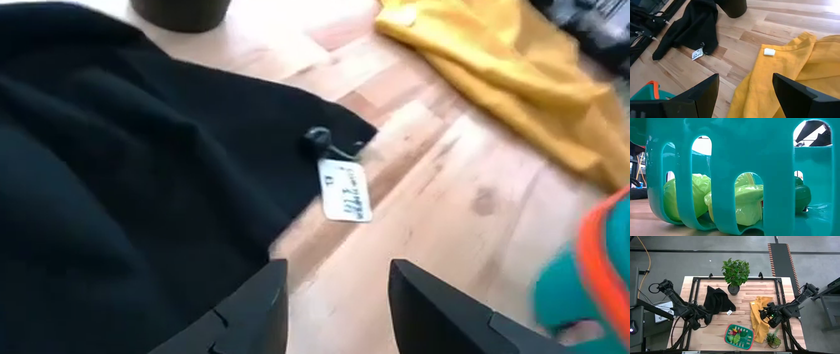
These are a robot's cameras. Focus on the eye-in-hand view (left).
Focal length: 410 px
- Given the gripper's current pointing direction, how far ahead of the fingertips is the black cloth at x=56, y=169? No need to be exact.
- 10 centimetres
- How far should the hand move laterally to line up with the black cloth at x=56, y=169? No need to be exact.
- left by 14 centimetres
